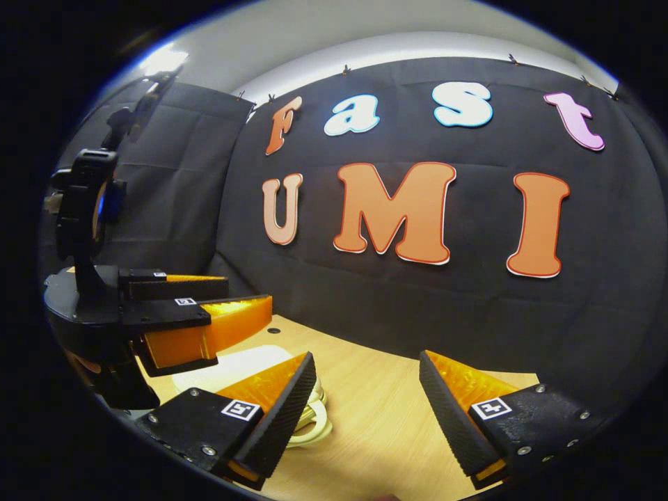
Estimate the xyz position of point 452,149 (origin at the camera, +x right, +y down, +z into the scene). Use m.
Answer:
(0.309, -0.318, 0.486)

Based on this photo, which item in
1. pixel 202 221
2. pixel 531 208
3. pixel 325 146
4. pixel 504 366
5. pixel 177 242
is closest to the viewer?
pixel 531 208

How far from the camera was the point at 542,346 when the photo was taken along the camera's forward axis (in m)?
0.349

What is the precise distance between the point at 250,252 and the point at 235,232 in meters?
0.176

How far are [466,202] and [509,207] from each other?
0.113 meters

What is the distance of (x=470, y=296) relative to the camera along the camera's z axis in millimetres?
483

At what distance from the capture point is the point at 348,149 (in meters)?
0.687

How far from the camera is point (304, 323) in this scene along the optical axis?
0.836 metres

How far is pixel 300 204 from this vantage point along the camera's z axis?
2.614 feet

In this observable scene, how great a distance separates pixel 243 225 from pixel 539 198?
45.26 inches

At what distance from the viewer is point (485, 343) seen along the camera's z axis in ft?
1.500

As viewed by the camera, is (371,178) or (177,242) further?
(177,242)

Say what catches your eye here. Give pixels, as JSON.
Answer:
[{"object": "case", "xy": [229, 365]}, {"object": "table", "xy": [376, 431]}]

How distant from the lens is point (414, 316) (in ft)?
1.901

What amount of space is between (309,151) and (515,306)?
0.895 m

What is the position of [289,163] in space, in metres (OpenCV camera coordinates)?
(-0.192, -0.405, 0.848)

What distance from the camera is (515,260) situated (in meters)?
0.405

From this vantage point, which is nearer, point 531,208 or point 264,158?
point 531,208
